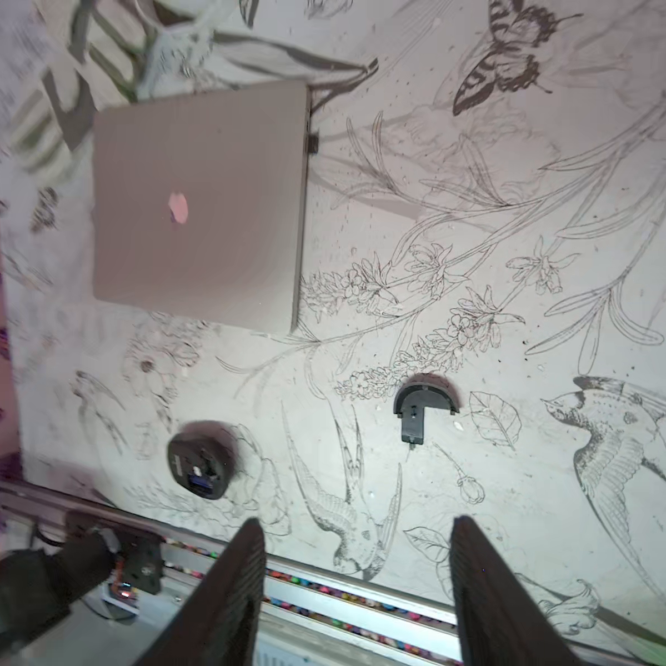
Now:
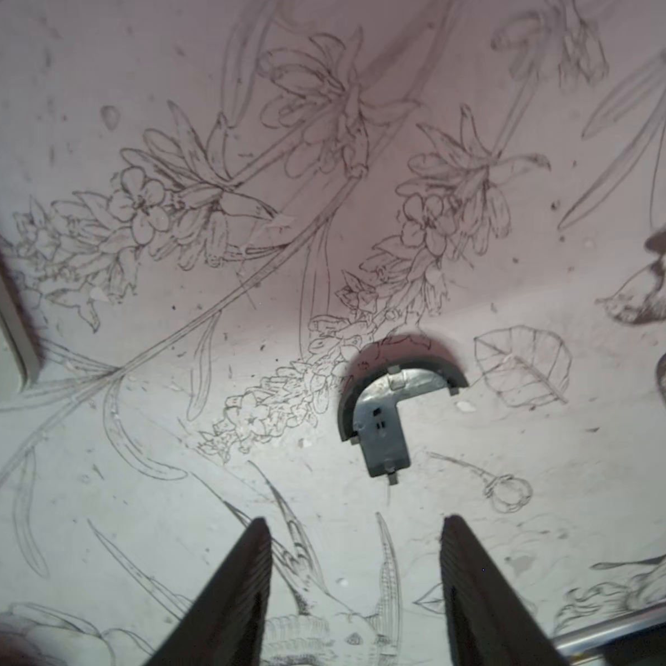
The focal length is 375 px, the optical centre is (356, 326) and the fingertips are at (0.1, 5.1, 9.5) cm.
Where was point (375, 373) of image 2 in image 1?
[417, 387]
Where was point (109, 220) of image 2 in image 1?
[338, 285]
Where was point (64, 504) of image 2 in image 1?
[276, 389]
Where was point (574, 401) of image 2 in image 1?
[519, 452]
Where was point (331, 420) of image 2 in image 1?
[392, 401]
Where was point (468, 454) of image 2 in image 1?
[453, 453]
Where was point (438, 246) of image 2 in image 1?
[463, 340]
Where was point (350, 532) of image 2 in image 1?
[384, 467]
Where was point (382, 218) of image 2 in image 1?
[441, 319]
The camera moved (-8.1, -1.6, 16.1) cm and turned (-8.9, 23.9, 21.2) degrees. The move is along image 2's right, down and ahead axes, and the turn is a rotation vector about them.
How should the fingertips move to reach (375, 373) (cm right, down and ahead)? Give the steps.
In image 1: (417, 387)
Lens distortion: small
Corrected for the turn = (417, 387) rotated by (8.9, -23.9, -21.2) degrees = (269, 332)
Parallax in x = 269 - 375 = -106 px
Pixels from centre = 269 - 356 = -87 px
Depth = (focal length * move right - pixels from centre * move ahead) / parallax = (375 * (-8.1) - (-87) * 16.1) / (-106) = (-3037.5 - (-1400.7)) / (-106) = -1636.8 / (-106) = 15.4 cm
Right of the camera = (x - centre x) * depth / focal length = (375 - 356) * 15.4 / 375 = 0.8 cm
Down from the camera = (y - centre y) * depth / focal length = (373 - 326) * 15.4 / 375 = 1.9 cm
From the fingertips = (right, down, depth) - fingertips = (0.8, 1.9, 15.4) - (0.1, 5.1, 9.5) = (0.7, -3.2, 5.9) cm
Between the fingers? no
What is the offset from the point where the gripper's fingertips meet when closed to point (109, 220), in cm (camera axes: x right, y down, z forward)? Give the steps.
In image 1: (338, 285)
Lens distortion: small
Corrected for the turn = (338, 285) rotated by (8.9, -23.9, -21.2) degrees = (139, 259)
Parallax in y = 259 - 220 = 39 px
Pixels from centre = 259 - 326 = -67 px
Depth = (focal length * move down - pixels from centre * move ahead) / parallax = (375 * (-1.6) - (-67) * 16.1) / 39 = (-600 - (-1078.7)) / 39 = 478.7 / 39 = 12.3 cm
Right of the camera ≈ -8.1 cm
Down from the camera ≈ -3.2 cm
From the fingertips = (right, down, depth) - fingertips = (-8.1, -3.2, 12.3) - (0.1, 5.1, 9.5) = (-8.2, -8.3, 2.8) cm
Between the fingers? no
